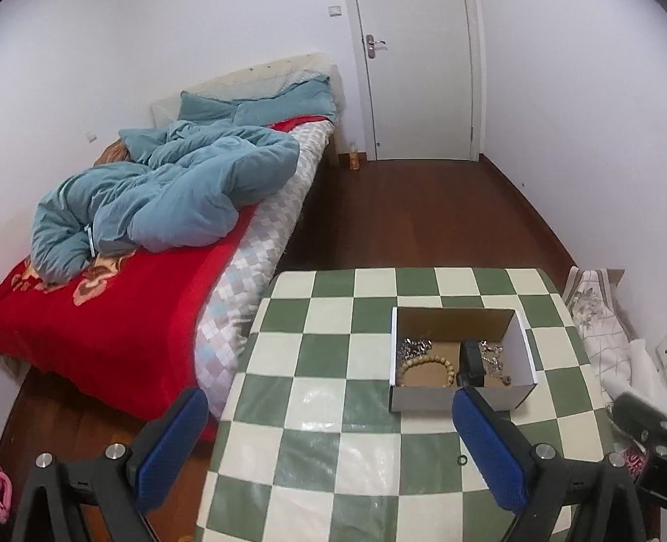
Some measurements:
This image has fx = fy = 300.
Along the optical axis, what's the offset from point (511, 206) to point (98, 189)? About -88 centimeters
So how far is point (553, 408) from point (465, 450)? About 15 centimeters
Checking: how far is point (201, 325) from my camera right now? About 47 centimeters
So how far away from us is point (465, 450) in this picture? About 29 centimeters
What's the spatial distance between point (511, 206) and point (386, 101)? About 118 centimeters
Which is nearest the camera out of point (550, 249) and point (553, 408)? Point (553, 408)
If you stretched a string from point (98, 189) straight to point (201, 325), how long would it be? About 70 centimeters
